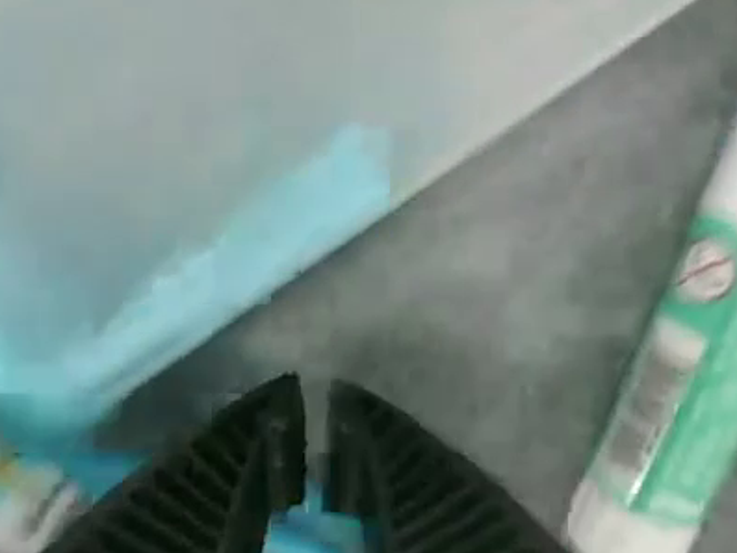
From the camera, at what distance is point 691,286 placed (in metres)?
0.128

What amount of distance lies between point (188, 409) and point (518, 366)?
56 millimetres

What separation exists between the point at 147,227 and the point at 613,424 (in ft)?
0.270

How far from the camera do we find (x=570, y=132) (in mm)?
127

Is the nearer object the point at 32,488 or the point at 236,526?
the point at 236,526

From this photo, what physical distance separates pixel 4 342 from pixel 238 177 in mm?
44

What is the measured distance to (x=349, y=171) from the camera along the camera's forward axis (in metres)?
0.128

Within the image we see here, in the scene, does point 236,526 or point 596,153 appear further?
point 596,153

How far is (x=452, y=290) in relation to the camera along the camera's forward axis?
13.6 cm

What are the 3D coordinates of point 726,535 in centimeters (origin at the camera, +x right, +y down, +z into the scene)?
(6.6, 4.8, 15.5)

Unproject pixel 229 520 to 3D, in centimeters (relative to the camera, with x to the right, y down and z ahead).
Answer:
(-1.7, 3.0, 10.2)

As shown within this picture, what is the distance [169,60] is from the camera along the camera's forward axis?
0.121 m

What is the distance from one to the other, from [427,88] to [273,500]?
0.064m

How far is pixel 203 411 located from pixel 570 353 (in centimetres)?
6.3

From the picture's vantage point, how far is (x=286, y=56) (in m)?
0.121

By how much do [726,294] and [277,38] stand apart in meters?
0.076

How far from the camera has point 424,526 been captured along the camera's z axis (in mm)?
98

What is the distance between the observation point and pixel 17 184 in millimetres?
127

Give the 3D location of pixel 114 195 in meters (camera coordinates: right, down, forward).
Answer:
(-0.039, -0.012, 0.128)

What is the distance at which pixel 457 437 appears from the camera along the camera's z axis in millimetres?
146
